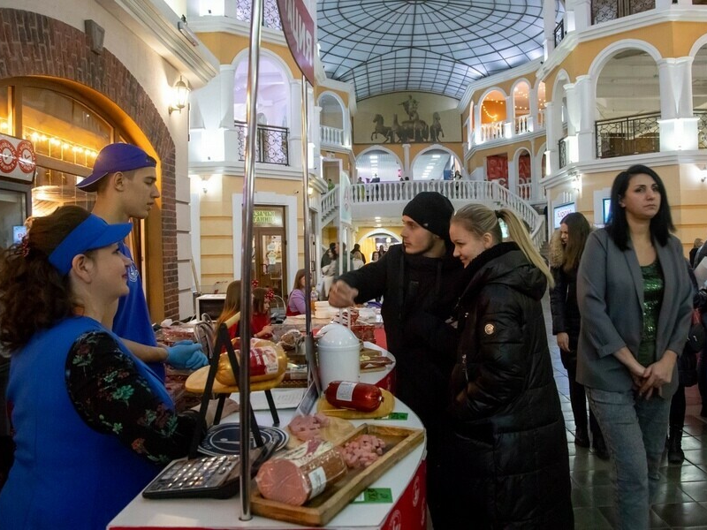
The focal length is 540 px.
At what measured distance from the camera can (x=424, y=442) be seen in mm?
1752

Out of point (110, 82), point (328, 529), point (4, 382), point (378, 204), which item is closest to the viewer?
point (328, 529)

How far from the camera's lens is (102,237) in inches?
59.2

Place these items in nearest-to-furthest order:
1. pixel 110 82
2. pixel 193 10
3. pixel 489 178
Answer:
pixel 110 82
pixel 193 10
pixel 489 178

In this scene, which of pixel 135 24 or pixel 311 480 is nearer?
pixel 311 480

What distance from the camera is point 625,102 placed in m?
16.6

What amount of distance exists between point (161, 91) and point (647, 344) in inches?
210

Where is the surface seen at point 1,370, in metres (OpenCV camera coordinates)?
(-1.85, 0.55, 2.84)

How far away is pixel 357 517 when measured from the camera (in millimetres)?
1266

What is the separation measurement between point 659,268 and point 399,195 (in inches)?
744

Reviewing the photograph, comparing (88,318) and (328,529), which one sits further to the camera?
(88,318)

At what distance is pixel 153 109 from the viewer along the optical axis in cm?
554

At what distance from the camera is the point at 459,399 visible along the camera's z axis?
209 centimetres

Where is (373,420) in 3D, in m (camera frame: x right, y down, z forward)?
(0.07, 0.56, 1.92)

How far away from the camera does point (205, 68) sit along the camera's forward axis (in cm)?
680

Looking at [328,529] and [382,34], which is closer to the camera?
[328,529]

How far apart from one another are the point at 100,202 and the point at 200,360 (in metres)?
0.81

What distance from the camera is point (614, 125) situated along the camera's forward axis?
14.0 m

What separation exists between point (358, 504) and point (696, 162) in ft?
44.3

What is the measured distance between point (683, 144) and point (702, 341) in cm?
1070

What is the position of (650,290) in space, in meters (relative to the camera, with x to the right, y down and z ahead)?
(1.36, 0.11, 2.44)

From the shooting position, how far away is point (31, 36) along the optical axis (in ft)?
11.5

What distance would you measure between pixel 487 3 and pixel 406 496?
22.0 meters
